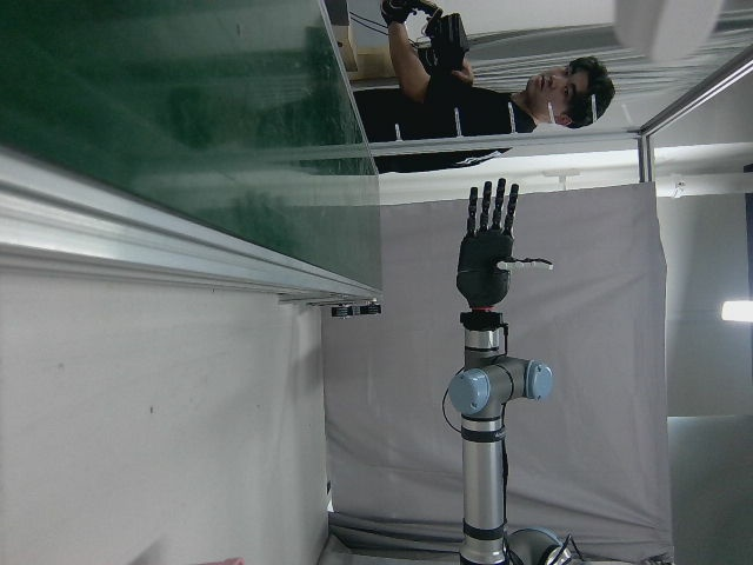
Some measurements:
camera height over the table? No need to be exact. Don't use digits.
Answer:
three inches
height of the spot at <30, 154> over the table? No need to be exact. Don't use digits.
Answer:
zero inches
